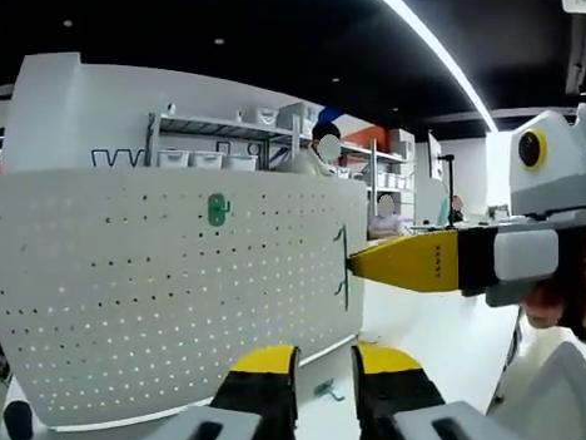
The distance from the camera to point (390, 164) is 15.1 ft.
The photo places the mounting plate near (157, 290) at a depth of 1.0 ft.
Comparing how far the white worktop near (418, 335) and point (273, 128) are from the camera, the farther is point (273, 128).
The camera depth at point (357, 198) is 1.8 ft.
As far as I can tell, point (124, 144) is 7.3 ft from the camera.
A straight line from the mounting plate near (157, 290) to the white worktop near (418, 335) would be 1.9 ft long.
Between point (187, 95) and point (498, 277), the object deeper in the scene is point (187, 95).
